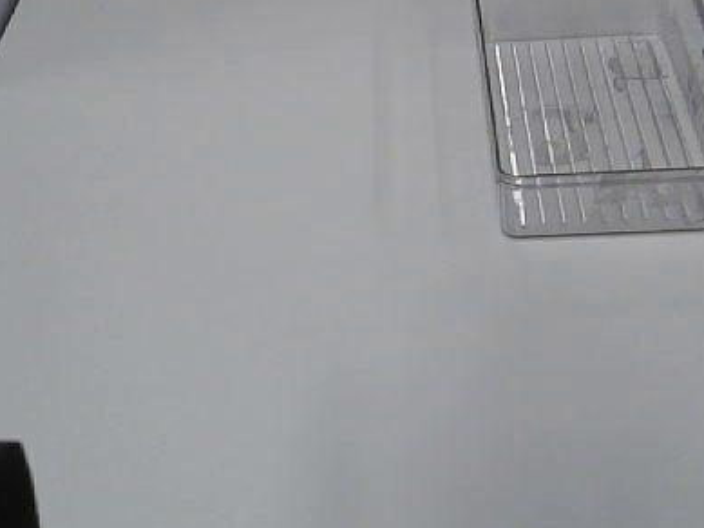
> Could you work out the distance between pixel (181,37) and pixel (404,196)? (Unit: centimetres) Roughly is fine.
approx 22cm
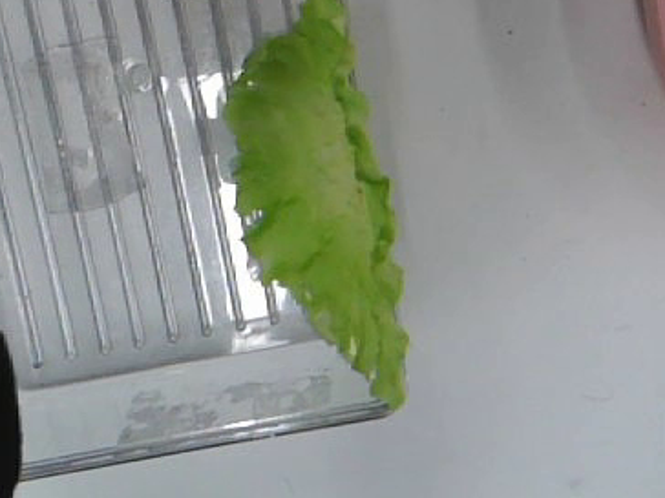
> Could you work out the distance between pixel (77,374) and pixel (488,332)? (Unit: centimetres) Roughly is fine.
approx 13cm
